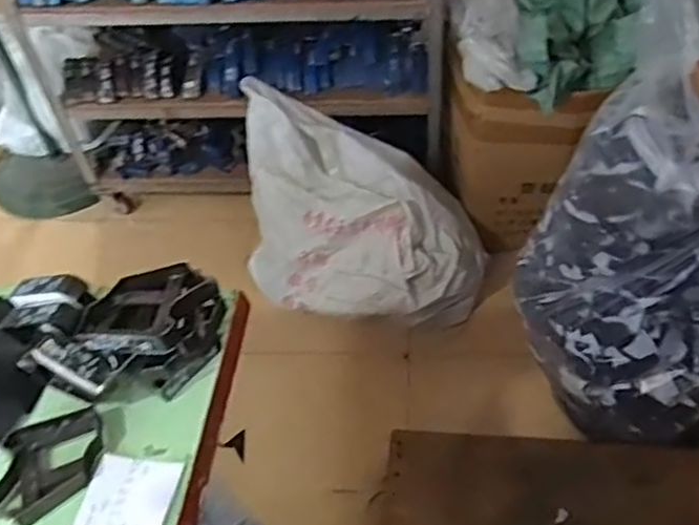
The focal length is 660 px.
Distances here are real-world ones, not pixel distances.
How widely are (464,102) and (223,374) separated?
39.68 inches

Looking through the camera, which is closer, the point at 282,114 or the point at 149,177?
the point at 282,114

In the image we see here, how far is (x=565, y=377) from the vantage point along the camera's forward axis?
144.1 cm

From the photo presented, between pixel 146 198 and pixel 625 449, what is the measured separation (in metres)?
1.595

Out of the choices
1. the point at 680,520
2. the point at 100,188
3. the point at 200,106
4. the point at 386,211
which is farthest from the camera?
the point at 100,188

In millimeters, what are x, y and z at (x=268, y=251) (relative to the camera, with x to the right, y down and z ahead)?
(-219, -32, 1824)

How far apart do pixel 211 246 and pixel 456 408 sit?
3.081 ft

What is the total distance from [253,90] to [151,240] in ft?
2.383

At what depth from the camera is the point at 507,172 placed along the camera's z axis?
69.75 inches

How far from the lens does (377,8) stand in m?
1.544

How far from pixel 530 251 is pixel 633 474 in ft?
1.722

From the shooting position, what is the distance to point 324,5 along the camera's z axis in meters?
1.575

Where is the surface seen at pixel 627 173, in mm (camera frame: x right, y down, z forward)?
(420, -134, 970)

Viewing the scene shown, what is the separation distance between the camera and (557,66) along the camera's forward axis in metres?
1.403

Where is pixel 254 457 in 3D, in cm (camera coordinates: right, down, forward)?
(-22.9, 47.2, 165.8)

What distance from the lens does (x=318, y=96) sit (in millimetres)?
1825

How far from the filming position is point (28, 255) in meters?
1.969

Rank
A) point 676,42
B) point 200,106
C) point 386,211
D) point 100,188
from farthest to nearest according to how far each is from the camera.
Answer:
point 100,188 → point 200,106 → point 386,211 → point 676,42

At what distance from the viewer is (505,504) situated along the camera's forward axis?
1360 millimetres

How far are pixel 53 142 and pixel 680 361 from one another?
193.4cm

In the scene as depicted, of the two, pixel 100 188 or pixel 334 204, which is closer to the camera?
pixel 334 204

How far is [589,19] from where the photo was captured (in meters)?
1.390

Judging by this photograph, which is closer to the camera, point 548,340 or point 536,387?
point 548,340
